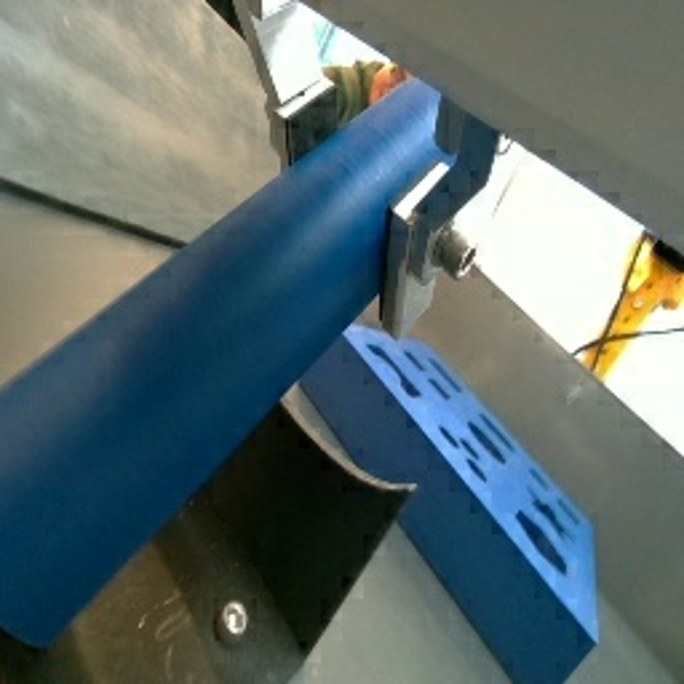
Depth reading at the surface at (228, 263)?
Its depth is about 0.102 m.
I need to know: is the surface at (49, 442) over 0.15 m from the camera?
no
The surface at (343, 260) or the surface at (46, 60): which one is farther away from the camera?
The more distant is the surface at (46, 60).
